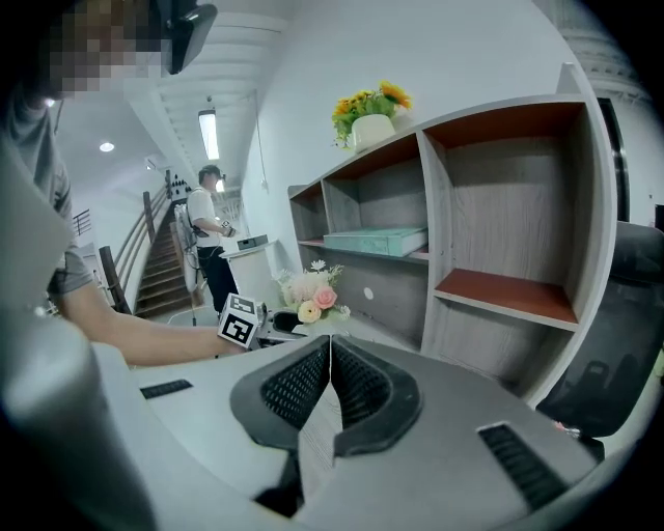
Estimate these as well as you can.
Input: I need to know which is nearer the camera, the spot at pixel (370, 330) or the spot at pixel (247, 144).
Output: the spot at pixel (370, 330)
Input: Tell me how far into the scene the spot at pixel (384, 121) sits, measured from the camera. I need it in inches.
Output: about 9.3 in
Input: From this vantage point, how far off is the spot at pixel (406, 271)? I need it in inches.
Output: about 16.0 in
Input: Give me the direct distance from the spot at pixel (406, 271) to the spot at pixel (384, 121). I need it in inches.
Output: about 14.0 in
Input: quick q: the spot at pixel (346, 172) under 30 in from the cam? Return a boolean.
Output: true
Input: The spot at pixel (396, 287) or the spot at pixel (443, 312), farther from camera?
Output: the spot at pixel (396, 287)
